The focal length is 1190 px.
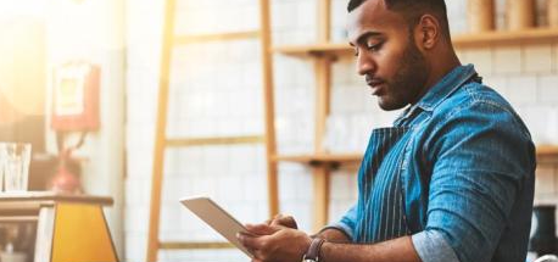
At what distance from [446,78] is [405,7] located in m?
0.15

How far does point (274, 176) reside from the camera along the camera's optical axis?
571cm

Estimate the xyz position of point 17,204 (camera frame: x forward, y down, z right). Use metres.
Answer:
(3.45, 0.21, -0.76)

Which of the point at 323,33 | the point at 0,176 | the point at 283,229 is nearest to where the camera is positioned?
the point at 283,229

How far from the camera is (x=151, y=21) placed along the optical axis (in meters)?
6.21

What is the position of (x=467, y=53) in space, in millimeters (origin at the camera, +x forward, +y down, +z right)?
(5607, -366, 883)

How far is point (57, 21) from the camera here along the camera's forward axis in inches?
249

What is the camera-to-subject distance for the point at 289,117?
5882 millimetres

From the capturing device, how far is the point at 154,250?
582cm

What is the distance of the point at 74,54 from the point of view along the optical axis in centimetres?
627

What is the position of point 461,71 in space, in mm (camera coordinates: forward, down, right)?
(2197, -110, 335)

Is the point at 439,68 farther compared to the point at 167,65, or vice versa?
the point at 167,65

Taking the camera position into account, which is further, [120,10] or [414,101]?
[120,10]

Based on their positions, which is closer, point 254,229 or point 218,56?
point 254,229

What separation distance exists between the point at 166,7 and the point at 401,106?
3.82 m

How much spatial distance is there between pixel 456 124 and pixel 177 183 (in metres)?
4.18

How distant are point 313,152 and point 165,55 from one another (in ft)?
2.93

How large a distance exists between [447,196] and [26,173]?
211 centimetres

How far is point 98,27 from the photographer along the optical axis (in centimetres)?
623

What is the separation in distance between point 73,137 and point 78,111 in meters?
0.18

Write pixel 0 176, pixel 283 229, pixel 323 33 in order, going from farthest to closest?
1. pixel 323 33
2. pixel 0 176
3. pixel 283 229

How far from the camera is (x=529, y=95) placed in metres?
5.49

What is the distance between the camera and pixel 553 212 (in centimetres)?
479
